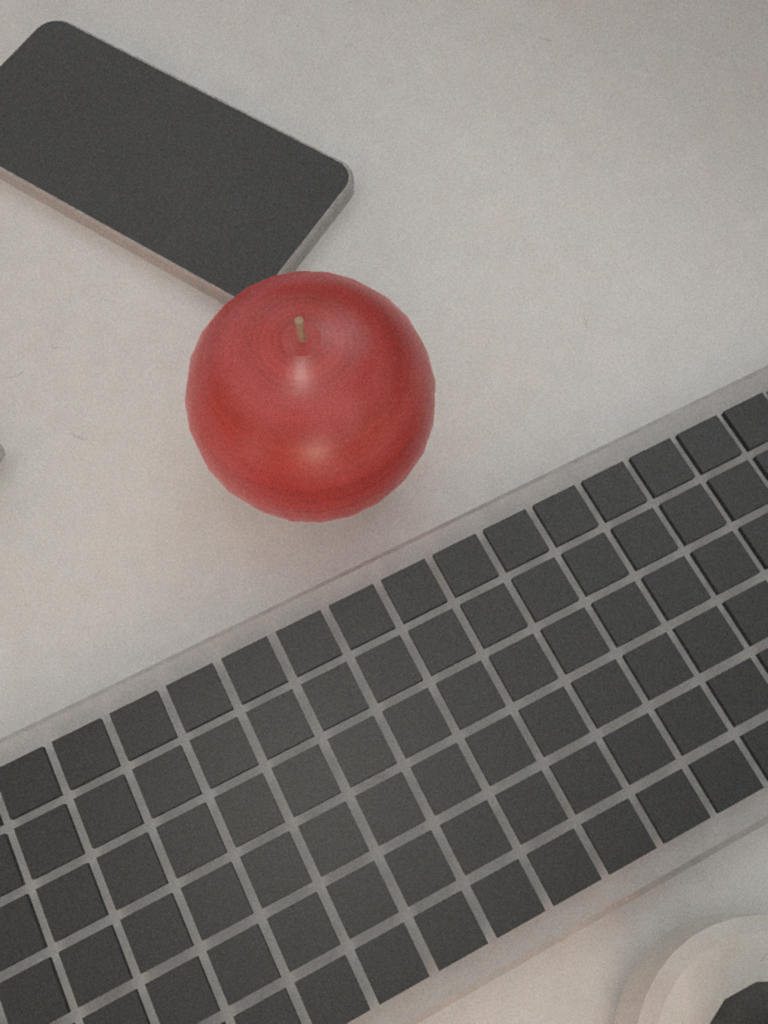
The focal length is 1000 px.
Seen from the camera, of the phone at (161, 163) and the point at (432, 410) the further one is the phone at (161, 163).
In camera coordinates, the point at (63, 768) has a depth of 30.5 centimeters.
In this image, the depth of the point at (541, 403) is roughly 36.7 centimeters.
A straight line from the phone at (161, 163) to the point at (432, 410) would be 16.8 centimeters long.
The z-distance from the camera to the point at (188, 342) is 37.7 centimeters.
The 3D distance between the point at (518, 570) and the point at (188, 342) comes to 15.2 centimeters.
